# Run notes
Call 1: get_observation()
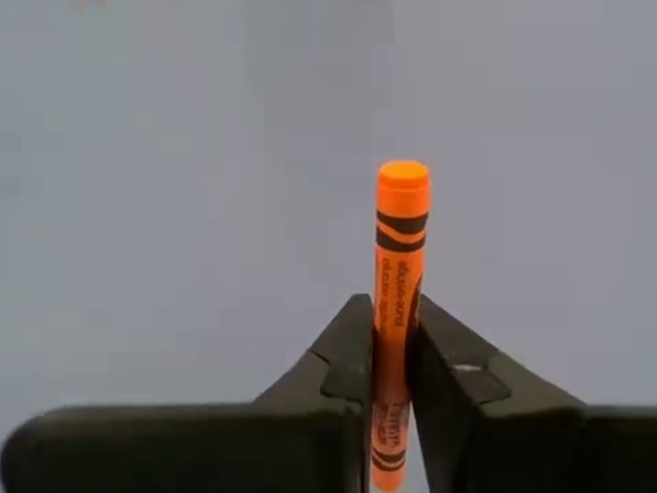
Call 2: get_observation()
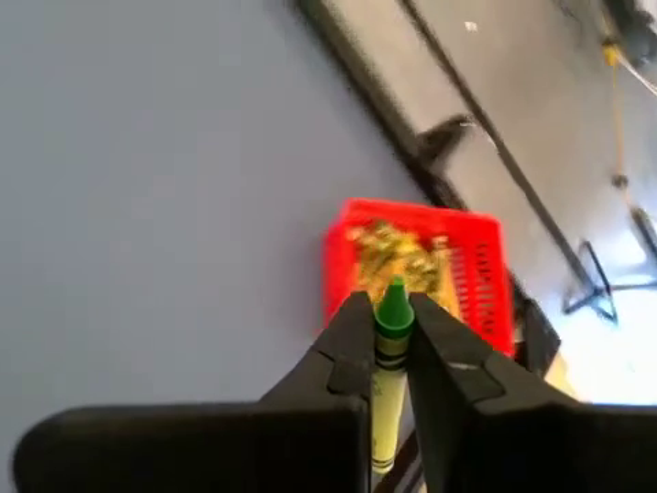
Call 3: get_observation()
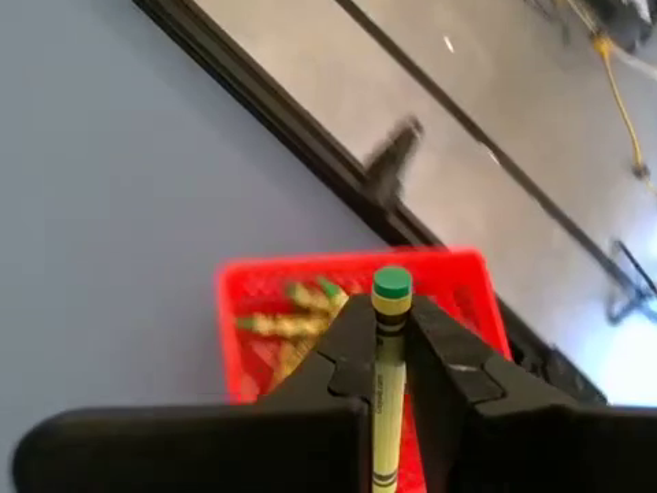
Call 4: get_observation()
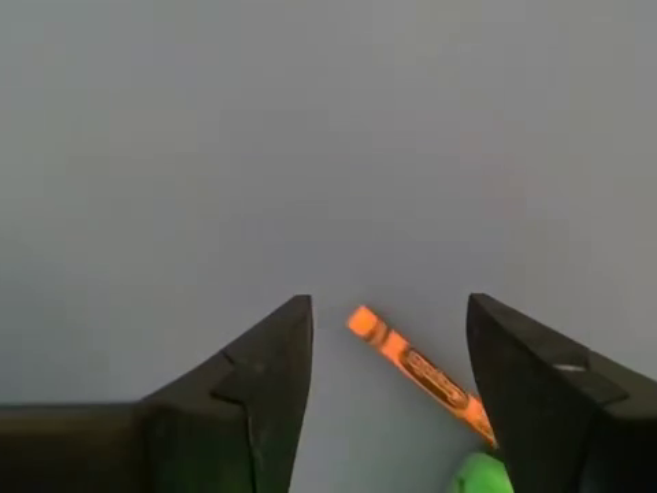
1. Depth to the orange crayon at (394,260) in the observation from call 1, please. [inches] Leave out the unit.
3.1
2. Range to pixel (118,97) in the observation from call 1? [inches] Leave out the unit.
13.1
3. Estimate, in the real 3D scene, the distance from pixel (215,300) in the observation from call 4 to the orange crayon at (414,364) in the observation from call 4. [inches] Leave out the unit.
2.7
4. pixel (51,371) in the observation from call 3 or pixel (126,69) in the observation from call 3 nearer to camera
pixel (51,371) in the observation from call 3
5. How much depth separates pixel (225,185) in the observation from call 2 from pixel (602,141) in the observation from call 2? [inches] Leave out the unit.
74.8
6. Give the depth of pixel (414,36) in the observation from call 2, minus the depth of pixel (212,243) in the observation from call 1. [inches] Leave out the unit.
53.2
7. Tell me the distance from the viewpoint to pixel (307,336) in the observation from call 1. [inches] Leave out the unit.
10.9
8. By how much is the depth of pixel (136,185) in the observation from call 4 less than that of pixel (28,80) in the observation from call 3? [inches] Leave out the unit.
3.9
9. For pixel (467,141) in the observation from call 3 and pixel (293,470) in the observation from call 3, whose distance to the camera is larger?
pixel (467,141) in the observation from call 3
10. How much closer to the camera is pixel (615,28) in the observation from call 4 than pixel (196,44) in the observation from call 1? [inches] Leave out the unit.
8.4
